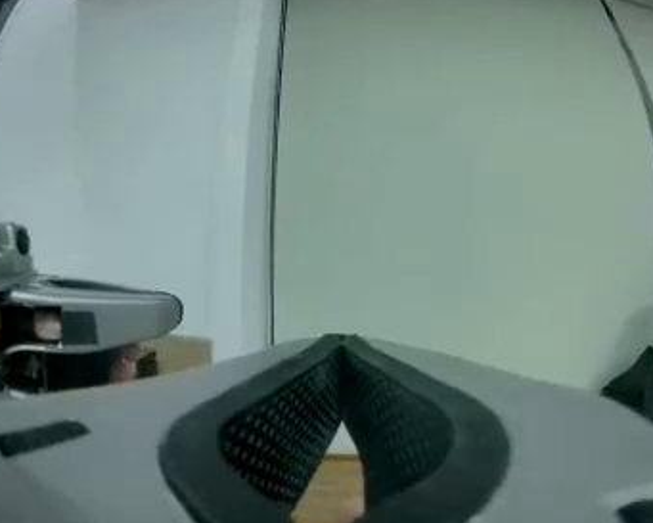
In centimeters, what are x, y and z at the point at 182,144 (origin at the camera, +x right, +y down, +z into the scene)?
(-49.0, -37.3, 86.3)

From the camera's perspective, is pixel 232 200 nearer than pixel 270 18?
Yes

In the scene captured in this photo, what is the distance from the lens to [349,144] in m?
0.96

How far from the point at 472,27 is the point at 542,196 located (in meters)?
0.80

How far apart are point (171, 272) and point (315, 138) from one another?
66.4 cm

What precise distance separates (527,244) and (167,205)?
4.060 feet

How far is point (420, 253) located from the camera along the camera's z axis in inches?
36.76

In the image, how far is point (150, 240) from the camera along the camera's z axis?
878 millimetres

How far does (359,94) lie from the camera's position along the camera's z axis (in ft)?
3.13

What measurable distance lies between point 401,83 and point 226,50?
0.68 metres

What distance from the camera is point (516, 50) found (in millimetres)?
881

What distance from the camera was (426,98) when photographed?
36.57 inches

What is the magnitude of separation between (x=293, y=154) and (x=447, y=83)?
663 millimetres

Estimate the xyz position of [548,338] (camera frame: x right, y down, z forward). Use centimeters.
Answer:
(78.6, 31.1, 89.4)

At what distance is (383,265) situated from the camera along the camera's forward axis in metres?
0.94

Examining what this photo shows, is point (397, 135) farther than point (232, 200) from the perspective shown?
Yes

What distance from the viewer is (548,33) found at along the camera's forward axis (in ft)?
2.81

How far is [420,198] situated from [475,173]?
23.1 centimetres

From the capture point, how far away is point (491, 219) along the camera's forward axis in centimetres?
91.1

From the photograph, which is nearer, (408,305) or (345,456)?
(345,456)

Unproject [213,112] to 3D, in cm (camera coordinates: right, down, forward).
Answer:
(-38.9, -48.5, 85.0)
